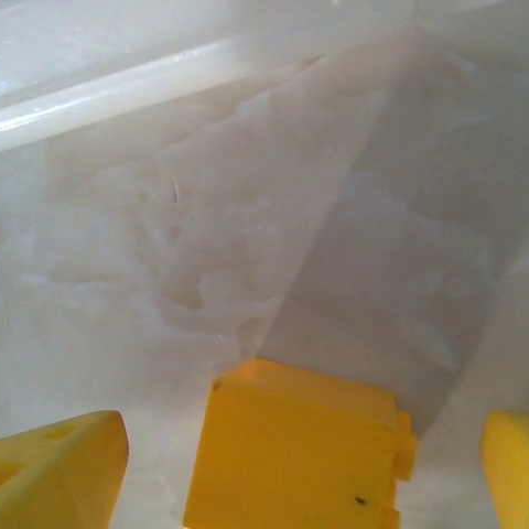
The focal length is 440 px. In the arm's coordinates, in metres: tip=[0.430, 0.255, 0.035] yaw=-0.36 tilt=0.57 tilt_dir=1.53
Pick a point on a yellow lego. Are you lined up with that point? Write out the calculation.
Yellow lego: at (303, 449)
Going straight down, the gripper lands at: (305, 432)
Offset right in the image: about 0.001 m
Offset up in the image: about -0.001 m
Image right, in the arm's axes = (cos(yaw), sin(yaw)) = (cos(-0.36), sin(-0.36)) = (0.936, -0.352)
Image up, in the arm's axes = (-sin(yaw), cos(yaw)) = (0.352, 0.936)
Move = offset right * image right + offset up * image up = 0.001 * (0.936, -0.352) + (-0.001) * (0.352, 0.936) = (0.001, -0.001) m
Goal = tip + move = (0.430, 0.255) + (0.001, -0.001) = (0.431, 0.254) m
Distance to move = sqrt(0.001^2 + (-0.001)^2) = 0.001 m
Lined up (within 0.02 m)? 0.001 < 0.02, so yes
